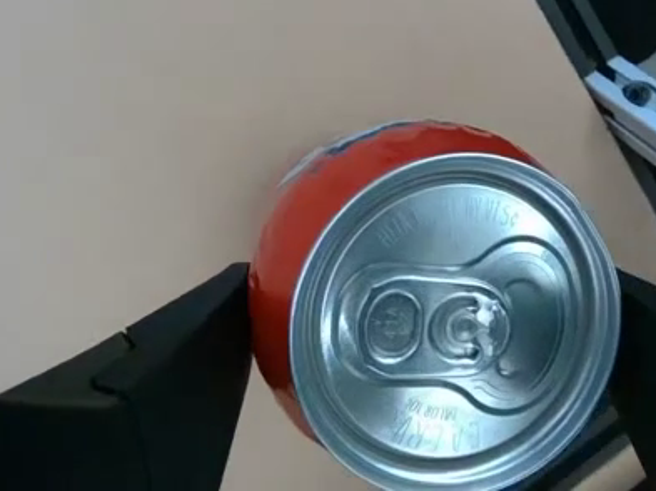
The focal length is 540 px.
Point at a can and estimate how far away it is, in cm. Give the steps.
Position in the image: (436, 284)
Edges: (251, 305), (618, 305)
Apparent span = 618 - 251 = 367 px
Actual span ≈ 6.0 cm
Depth = focal length · actual span / apparent span = 540 · 6.0 / 367 = 8.8 cm
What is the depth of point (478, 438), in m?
0.087
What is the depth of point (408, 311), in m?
0.085
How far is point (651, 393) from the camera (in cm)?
8.4
